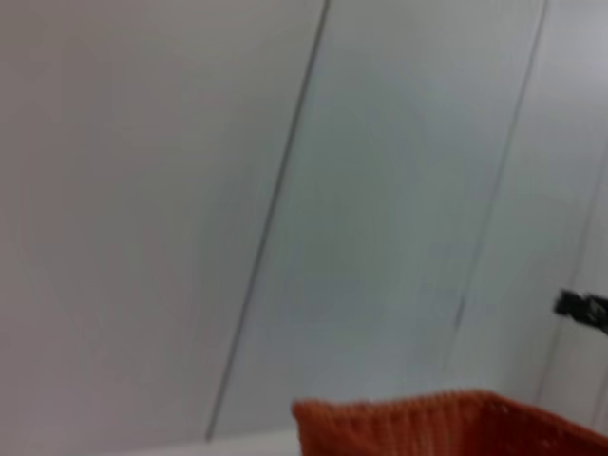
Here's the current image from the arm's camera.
Prompt: Is it the grey wall near column 191, row 190 or the spot at column 53, row 60 that's farther from the camera? Answer in a sentence.
Response: Between the grey wall near column 191, row 190 and the spot at column 53, row 60, the more distant from the lens is the grey wall near column 191, row 190.

Prompt: the depth at the spot at column 234, row 17? Report lengths in millimetres. Answer in a sentence.
Response: The spot at column 234, row 17 has a depth from the camera of 442mm.

Prompt: Which one's further back, the spot at column 17, row 245 or the spot at column 575, row 340? Answer in a sentence.
Response: Between the spot at column 17, row 245 and the spot at column 575, row 340, the more distant from the lens is the spot at column 575, row 340.

Prompt: What's the camera's distance to the spot at column 479, row 332? Report lengths in millimetres. Answer in a sentence.
Response: In this image, the depth of the spot at column 479, row 332 is roughly 820mm.

